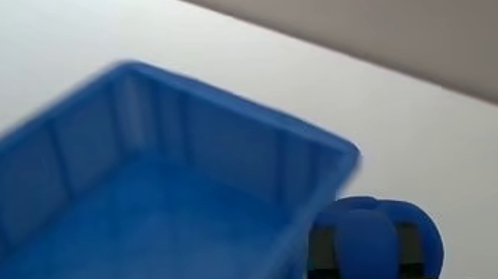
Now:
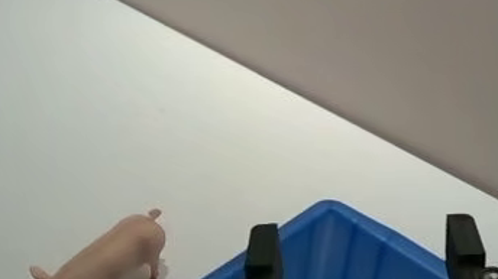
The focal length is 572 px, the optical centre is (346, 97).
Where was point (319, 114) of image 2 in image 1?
out of view
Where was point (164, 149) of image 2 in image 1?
out of view
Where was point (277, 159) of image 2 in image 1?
[101, 44]
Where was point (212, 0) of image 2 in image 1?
out of view
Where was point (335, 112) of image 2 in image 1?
out of view
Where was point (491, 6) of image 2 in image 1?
out of view
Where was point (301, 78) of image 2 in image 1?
out of view
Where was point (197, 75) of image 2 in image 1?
out of view
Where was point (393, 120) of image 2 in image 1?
out of view
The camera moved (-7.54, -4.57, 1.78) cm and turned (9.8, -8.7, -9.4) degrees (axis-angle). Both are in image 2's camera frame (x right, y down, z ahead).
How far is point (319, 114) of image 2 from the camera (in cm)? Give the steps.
Same point in image 1: out of view, so can't triangulate
Depth ~ 61.3 cm
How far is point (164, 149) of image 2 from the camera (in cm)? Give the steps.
Same point in image 1: out of view, so can't triangulate
Depth ~ 52.3 cm
